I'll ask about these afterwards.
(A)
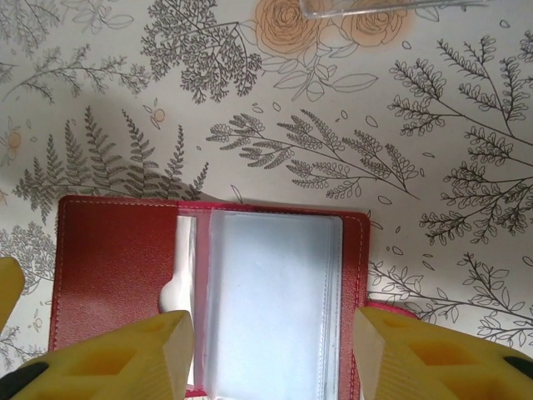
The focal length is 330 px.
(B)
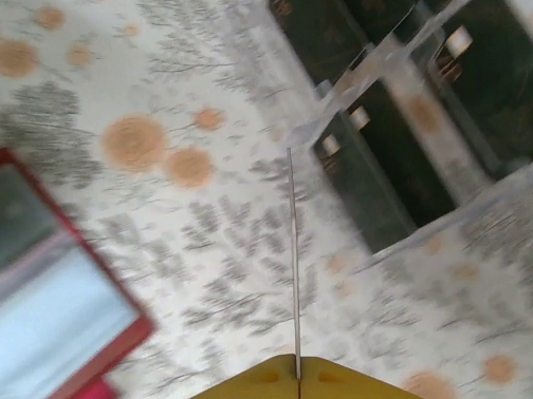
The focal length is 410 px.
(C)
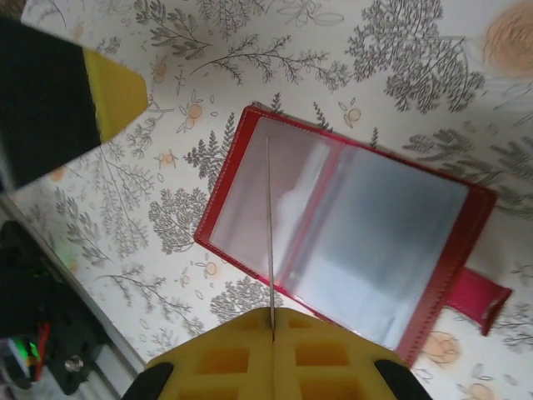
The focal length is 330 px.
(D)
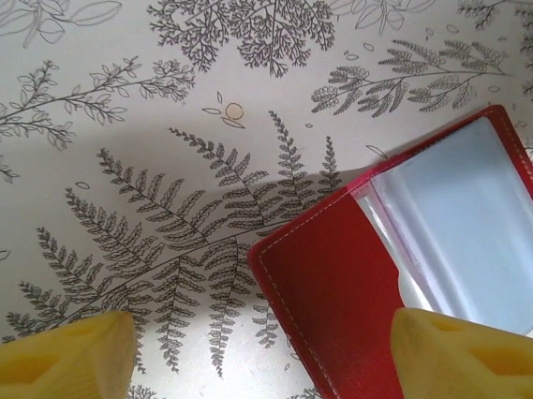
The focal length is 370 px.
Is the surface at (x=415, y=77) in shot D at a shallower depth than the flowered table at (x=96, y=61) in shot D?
no
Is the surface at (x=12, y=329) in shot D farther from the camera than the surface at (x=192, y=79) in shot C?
no
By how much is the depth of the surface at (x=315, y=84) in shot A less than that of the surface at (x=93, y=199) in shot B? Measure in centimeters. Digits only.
12.1
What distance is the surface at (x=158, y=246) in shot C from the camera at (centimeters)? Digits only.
26.3
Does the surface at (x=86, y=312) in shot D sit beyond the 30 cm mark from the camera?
no
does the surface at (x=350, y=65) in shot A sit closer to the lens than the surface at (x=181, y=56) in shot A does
yes
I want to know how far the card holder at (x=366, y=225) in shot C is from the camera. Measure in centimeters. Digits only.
18.7
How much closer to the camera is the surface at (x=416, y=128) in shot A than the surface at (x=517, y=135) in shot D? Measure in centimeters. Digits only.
4.2
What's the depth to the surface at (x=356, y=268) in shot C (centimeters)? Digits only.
18.8
